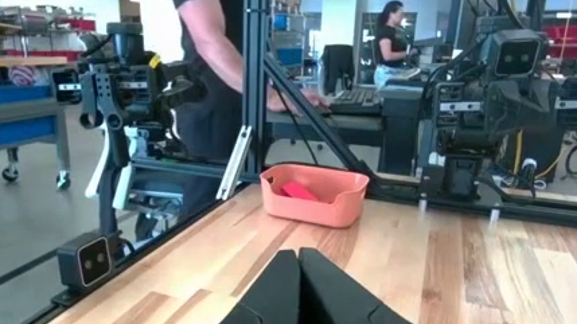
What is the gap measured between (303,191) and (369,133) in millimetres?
597

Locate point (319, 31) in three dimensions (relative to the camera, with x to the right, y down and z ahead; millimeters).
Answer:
(316, -1396, 4863)

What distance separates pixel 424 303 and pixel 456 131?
326 millimetres

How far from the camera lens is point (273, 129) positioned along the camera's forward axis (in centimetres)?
95.8

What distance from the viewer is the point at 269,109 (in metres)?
0.899

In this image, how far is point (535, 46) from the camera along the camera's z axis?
554 mm

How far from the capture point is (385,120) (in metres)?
1.246

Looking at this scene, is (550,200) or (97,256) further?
(550,200)

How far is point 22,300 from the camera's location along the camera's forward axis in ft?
6.098

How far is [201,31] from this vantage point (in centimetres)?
94.2

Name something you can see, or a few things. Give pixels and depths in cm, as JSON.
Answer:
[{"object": "person", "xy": [209, 45], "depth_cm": 93.8}]

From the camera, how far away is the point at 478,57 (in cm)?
67.6

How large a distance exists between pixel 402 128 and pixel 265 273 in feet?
3.888

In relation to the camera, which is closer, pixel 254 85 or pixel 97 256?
pixel 97 256

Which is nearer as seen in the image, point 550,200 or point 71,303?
point 71,303

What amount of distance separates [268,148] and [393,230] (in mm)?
327

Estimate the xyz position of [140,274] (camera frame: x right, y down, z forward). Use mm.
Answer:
(-169, 129, 476)

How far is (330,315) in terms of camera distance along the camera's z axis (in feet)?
0.232
